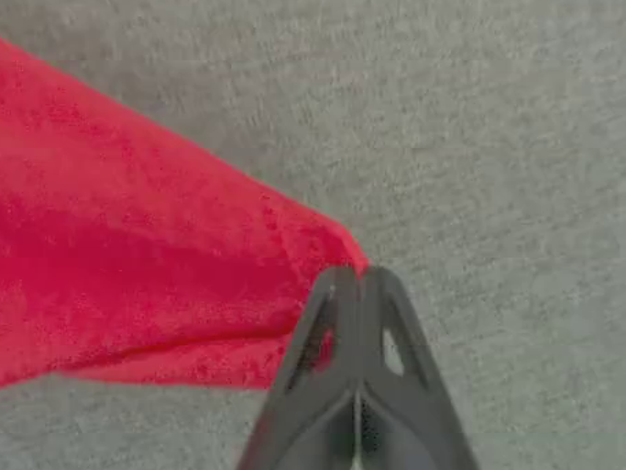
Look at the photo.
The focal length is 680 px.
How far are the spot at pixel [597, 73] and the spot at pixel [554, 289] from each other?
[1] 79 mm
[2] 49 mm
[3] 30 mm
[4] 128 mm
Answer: 2
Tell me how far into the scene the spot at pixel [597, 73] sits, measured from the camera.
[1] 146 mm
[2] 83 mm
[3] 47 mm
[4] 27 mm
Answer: 1
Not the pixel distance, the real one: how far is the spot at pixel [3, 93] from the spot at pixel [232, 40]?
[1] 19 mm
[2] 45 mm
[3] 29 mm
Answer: 2
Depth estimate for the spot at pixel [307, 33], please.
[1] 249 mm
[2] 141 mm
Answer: 2
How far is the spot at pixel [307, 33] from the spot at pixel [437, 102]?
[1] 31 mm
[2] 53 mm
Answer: 1
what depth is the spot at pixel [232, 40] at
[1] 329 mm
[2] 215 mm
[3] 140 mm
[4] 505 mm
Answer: 3
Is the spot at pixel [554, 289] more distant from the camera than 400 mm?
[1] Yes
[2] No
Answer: 2
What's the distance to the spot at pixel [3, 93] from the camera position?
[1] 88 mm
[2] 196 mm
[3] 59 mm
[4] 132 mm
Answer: 4
